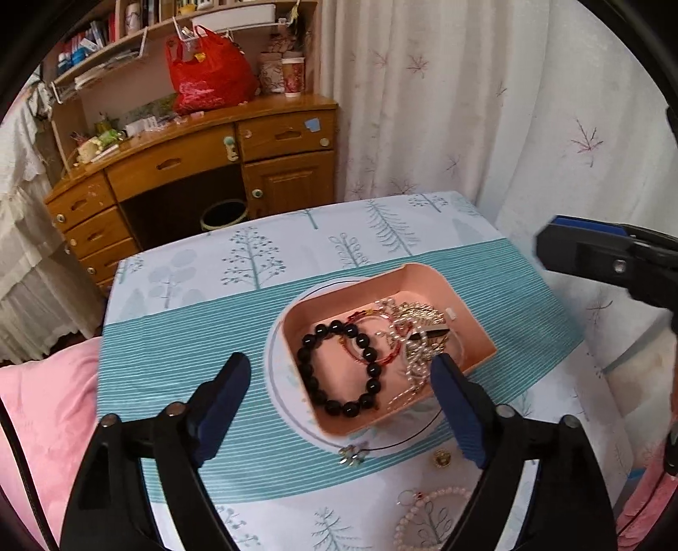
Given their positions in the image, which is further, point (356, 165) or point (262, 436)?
point (356, 165)

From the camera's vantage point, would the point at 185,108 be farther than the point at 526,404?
Yes

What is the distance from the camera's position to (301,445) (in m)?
0.199

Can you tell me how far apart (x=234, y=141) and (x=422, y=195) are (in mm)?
628

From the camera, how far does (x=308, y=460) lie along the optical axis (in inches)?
7.49

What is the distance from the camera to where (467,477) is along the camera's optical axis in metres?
0.173

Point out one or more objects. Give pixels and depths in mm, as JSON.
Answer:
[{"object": "white patterned curtain", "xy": [445, 106], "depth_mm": 430}]

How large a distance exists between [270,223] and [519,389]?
0.410 meters

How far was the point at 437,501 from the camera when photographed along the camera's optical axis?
16.2 cm

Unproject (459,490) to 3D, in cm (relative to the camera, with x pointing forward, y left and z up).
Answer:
(16.6, -11.2, -18.7)

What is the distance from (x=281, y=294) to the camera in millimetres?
302

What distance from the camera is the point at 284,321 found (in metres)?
0.228

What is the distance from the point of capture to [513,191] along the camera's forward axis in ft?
1.147

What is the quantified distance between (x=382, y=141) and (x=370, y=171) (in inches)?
5.39

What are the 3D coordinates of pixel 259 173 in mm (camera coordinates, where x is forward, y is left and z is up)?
(824, 272, 401)

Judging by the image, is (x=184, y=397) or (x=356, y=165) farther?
(x=356, y=165)

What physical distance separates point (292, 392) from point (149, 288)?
0.251 m

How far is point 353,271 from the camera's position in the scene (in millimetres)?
328
